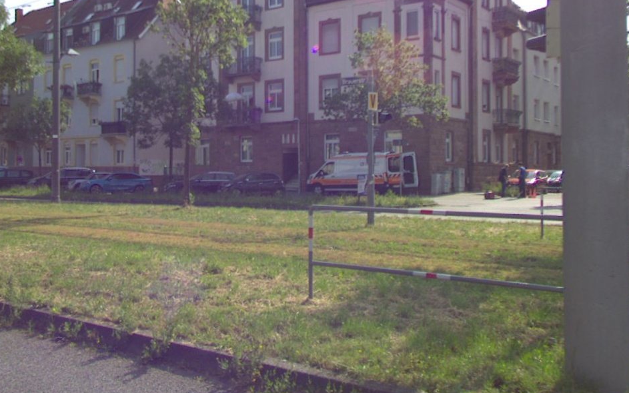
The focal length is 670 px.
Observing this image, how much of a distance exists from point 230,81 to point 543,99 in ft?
87.7

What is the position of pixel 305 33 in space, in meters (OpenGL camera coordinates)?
(-0.56, 10.25, -43.02)

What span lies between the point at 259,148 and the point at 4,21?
2063 centimetres

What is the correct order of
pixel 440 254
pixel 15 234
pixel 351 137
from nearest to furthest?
pixel 440 254 < pixel 15 234 < pixel 351 137

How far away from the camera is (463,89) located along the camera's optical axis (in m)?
43.4

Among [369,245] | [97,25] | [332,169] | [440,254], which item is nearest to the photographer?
[440,254]

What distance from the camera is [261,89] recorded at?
44875mm

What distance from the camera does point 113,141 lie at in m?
53.6

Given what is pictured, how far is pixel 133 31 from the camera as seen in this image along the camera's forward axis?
52584mm

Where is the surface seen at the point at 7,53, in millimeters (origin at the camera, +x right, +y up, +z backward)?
(-13259, 5972, -26968)

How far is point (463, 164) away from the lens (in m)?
43.6

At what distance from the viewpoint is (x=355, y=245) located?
11510 millimetres

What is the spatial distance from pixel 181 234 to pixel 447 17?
105 feet

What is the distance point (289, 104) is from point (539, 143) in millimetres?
23352

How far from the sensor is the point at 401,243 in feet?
38.5

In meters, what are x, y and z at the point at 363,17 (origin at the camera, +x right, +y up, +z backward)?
(2.94, 10.69, -41.02)

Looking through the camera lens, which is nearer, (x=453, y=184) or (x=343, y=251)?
(x=343, y=251)

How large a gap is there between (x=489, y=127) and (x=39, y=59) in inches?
1185

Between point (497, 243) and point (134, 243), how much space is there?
20.2 feet

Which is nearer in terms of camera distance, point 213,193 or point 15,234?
point 15,234

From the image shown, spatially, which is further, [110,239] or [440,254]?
[110,239]

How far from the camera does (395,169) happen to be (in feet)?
121

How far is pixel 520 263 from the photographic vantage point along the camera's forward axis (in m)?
9.56
